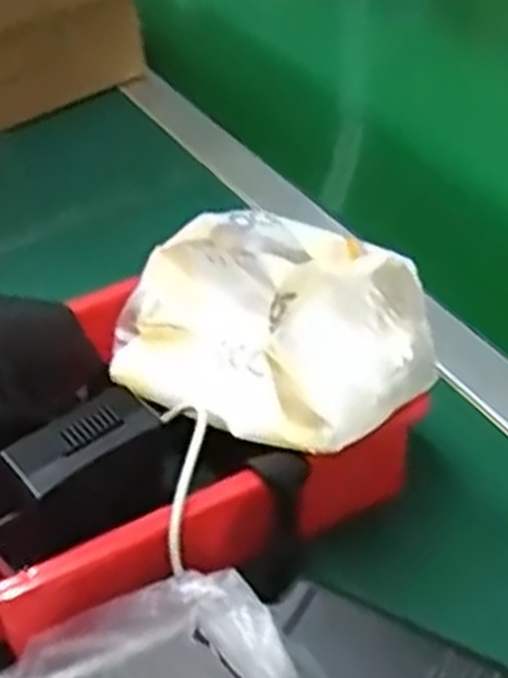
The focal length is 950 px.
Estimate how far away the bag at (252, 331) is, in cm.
48.4
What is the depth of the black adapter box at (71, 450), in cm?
43.9
